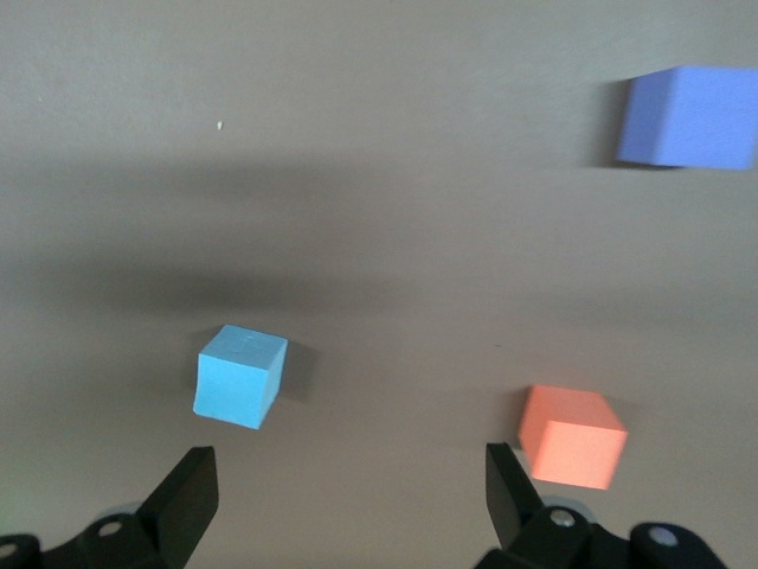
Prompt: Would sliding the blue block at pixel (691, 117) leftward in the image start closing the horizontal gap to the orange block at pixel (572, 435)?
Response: yes

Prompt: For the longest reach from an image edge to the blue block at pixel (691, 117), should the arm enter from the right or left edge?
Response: left

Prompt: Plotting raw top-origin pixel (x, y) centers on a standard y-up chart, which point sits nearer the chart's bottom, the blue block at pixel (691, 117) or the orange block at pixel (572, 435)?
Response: the blue block

